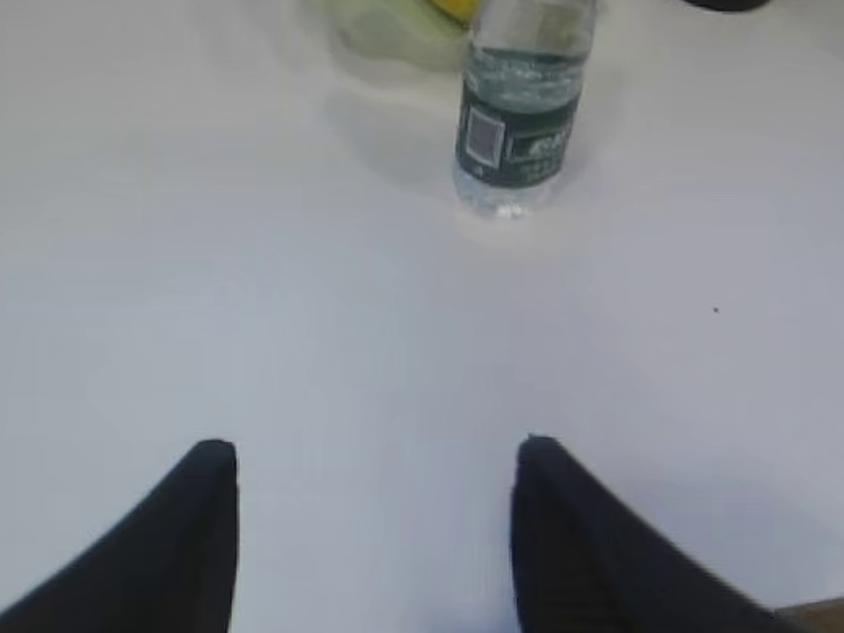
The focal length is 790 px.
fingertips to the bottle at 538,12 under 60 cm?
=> Yes.
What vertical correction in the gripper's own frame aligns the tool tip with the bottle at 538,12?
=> Up: 5.9 cm.
